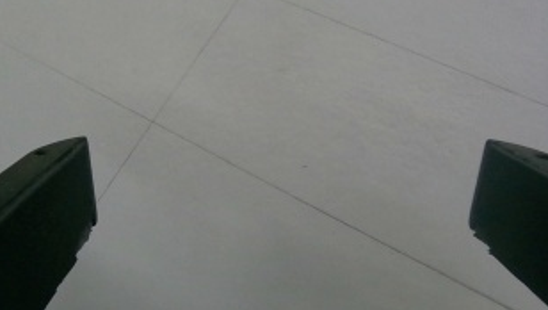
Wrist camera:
The estimated distance from the surface at [153, 230] to the surface at [185, 285] is 27 mm.
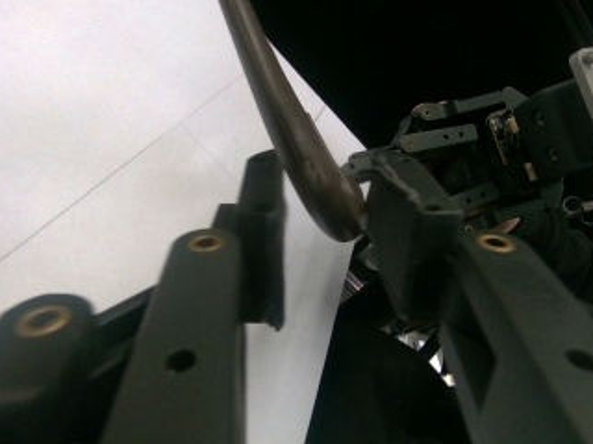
The estimated distance from the surface at [100, 215] to the surface at [186, 126] is 116 mm.
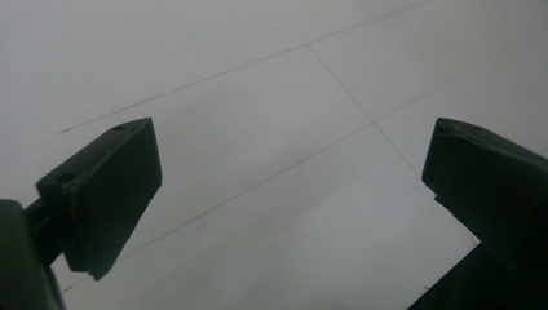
The estimated distance from the surface at [181, 125] to the surface at [524, 60] is 335 mm.
